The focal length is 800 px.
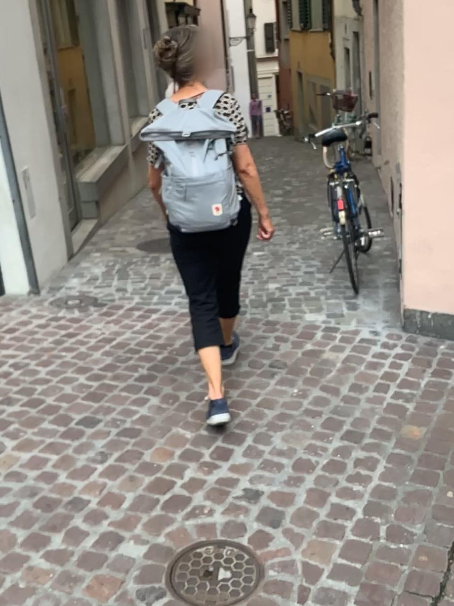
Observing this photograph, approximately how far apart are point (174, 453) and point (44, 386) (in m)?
0.87

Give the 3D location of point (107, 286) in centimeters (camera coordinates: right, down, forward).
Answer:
(-73, -10, 493)

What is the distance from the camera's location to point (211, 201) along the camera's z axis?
9.85 feet

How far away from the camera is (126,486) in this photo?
2.89 meters

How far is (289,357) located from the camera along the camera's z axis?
384 cm

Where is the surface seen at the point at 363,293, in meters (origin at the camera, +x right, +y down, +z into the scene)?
(0.79, -0.05, 4.58)

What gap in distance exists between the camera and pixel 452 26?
344 centimetres

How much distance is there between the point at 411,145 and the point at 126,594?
2.39m

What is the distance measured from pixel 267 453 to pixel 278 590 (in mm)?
721

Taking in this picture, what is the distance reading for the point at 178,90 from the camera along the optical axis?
308cm

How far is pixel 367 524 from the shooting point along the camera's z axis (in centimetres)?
265

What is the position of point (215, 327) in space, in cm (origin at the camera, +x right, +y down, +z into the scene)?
(-5, 10, 326)

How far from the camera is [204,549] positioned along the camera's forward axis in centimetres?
256

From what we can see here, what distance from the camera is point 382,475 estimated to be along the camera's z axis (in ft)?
9.47

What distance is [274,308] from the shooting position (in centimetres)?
444
